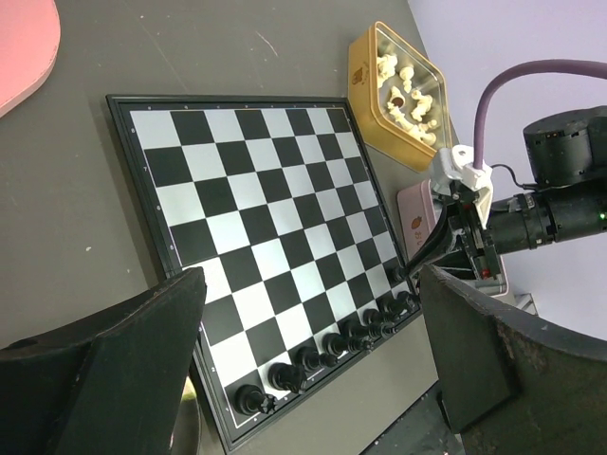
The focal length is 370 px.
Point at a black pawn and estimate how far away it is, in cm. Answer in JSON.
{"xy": [251, 402], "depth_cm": 30.7}
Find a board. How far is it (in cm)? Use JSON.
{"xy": [258, 191], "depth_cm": 38.1}
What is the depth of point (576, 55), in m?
0.641
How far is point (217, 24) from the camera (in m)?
0.431
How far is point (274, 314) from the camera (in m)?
0.356
